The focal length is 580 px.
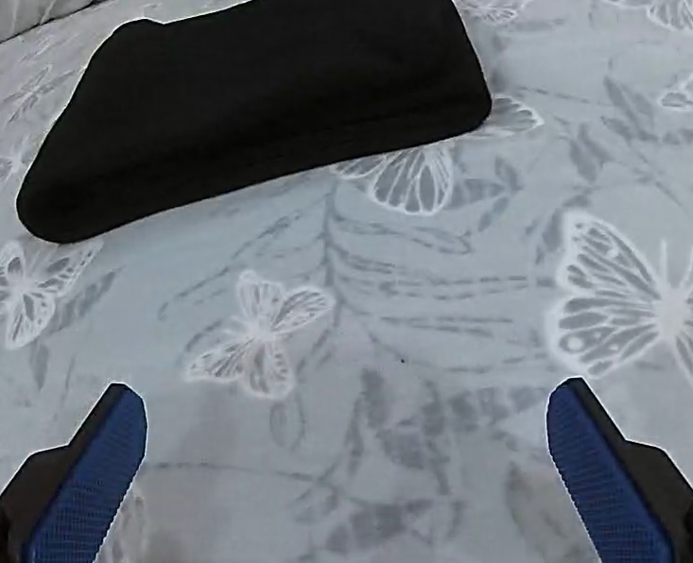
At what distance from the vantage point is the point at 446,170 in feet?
1.000

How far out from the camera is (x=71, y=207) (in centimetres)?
34.2

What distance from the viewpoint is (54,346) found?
30.0 cm

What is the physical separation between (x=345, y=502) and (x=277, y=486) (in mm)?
28

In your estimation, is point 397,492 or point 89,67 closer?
point 397,492

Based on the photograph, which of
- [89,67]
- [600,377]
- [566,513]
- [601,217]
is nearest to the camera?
[566,513]

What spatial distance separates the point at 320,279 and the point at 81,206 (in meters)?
0.174

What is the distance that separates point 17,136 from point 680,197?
590 millimetres

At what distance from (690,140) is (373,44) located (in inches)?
7.45

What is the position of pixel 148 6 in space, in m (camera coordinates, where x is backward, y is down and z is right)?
(-0.707, -0.373, -0.273)

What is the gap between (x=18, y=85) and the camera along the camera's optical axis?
0.661 meters

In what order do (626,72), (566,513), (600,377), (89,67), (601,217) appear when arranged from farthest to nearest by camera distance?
(89,67) → (626,72) → (601,217) → (600,377) → (566,513)

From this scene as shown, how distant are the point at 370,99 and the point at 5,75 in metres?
0.696

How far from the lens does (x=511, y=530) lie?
17.8 centimetres

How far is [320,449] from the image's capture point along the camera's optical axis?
0.218 metres

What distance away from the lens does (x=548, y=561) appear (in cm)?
16.7

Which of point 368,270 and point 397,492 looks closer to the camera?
point 397,492

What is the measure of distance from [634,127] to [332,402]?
0.216 metres

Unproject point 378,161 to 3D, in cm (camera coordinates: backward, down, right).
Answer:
(-32.7, -6.8, 1.8)

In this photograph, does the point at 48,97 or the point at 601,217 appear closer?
the point at 601,217

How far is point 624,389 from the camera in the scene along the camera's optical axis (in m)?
0.198

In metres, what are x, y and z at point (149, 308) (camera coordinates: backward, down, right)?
(-0.297, 0.015, -0.103)

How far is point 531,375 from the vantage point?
214 millimetres
